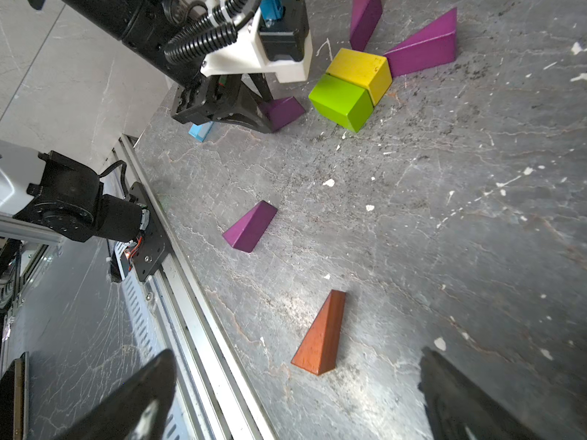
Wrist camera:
<question>Distance, please: fingertips to the orange-brown wedge seen at 322,334.
A. 7.6 in B. 3.9 in C. 2.0 in</question>
<answer>B</answer>
